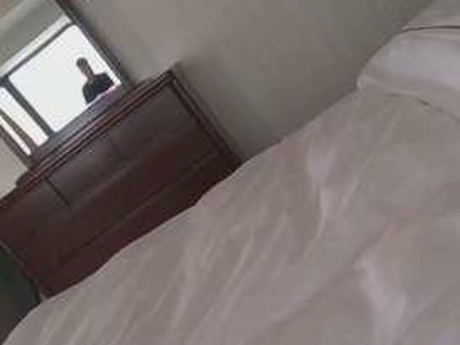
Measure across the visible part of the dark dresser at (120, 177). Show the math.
Physical size: about 112.7 cm
Endpoints: (15, 257), (205, 114)
Apparent size = sqrt((205 - 15)^2 + (257 - 114)^2) = 238 px
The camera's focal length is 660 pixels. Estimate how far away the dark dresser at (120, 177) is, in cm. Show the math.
Depth = focal length * physical size / apparent size = 660 * 112.7 / 238 = 312.5 cm
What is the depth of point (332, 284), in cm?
75.6
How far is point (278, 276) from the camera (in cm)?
86.7
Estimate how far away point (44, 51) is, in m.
3.256
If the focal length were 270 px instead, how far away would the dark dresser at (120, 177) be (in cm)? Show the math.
Depth = focal length * physical size / apparent size = 270 * 112.7 / 238 = 127.9 cm
